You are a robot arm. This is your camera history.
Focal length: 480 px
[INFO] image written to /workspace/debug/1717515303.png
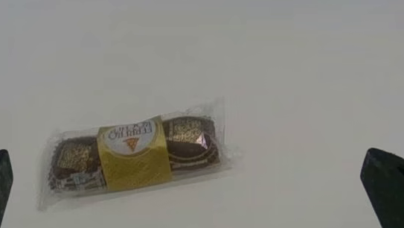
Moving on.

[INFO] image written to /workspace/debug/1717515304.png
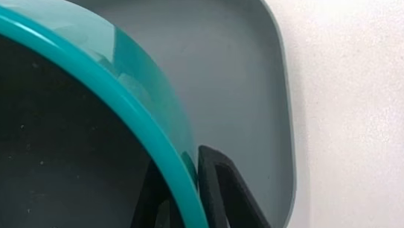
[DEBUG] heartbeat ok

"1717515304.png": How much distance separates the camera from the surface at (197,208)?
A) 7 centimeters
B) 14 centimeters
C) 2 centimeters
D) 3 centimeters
A)
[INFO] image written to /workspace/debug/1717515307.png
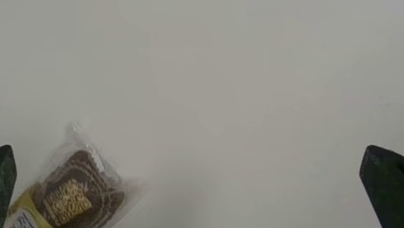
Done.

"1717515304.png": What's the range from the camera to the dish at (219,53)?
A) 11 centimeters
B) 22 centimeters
B)
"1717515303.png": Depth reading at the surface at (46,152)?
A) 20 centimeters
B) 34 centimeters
B)
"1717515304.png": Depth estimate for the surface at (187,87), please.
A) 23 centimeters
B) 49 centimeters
A)
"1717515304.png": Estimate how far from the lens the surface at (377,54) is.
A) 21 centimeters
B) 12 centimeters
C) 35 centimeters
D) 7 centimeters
A)
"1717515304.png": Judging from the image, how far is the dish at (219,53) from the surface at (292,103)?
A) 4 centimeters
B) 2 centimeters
A)
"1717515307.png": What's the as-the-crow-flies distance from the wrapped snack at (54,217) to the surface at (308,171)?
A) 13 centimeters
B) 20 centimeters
A)
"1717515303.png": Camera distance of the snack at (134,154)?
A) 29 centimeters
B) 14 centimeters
A)
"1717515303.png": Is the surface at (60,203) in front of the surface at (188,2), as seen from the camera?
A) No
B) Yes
B)
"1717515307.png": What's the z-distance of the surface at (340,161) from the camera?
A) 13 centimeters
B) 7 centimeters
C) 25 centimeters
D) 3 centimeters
C)
